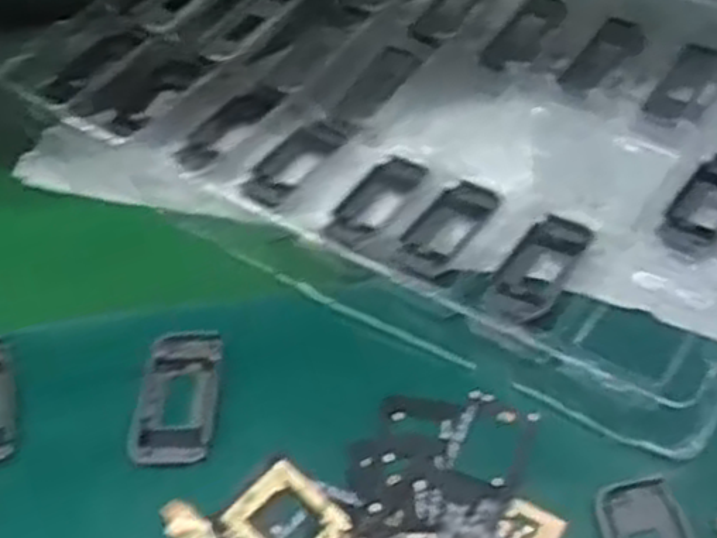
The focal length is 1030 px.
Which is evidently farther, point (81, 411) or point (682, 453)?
point (81, 411)

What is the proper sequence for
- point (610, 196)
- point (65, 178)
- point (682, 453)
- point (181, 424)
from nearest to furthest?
point (682, 453) → point (181, 424) → point (610, 196) → point (65, 178)

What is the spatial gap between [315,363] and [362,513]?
3.60 inches

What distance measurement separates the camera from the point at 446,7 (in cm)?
71.6

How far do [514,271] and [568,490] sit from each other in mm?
127

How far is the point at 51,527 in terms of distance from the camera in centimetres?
51.9

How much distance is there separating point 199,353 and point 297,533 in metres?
0.12

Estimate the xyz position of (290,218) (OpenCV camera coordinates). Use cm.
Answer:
(-4.0, -3.0, 61.2)

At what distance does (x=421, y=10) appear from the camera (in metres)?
0.73

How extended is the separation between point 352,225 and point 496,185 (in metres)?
0.09

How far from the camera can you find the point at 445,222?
59.2 centimetres

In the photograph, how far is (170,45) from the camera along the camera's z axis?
71.4 cm

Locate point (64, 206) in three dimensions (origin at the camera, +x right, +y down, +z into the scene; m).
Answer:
(-0.186, -0.040, 0.672)

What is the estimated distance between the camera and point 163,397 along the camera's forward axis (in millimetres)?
551

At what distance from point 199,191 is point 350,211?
0.313ft

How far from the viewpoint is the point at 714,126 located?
0.61 meters

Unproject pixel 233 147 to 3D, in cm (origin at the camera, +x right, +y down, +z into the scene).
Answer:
(-7.9, -7.7, 65.9)

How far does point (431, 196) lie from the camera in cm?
60.4

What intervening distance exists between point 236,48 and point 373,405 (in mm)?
294

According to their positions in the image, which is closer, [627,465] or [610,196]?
[627,465]

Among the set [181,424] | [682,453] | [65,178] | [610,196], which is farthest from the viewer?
[65,178]

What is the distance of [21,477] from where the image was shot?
0.54 metres

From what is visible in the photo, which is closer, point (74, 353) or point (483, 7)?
point (74, 353)
